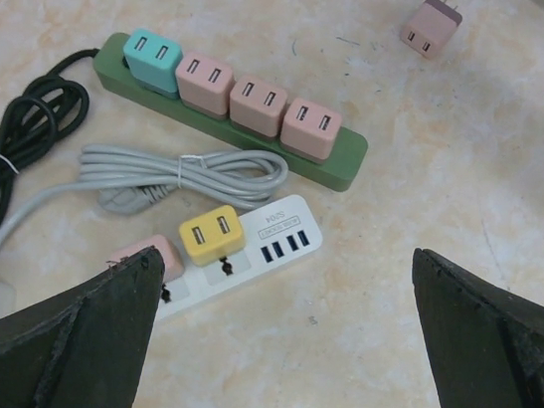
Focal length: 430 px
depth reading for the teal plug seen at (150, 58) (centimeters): 32.5
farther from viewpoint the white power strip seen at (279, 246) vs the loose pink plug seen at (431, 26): loose pink plug
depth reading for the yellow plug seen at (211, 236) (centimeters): 28.7
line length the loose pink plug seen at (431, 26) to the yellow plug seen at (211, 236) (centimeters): 29.8
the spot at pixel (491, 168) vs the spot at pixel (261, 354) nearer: spot at pixel (261, 354)
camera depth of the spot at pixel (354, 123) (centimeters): 40.1
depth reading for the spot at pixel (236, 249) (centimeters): 31.2
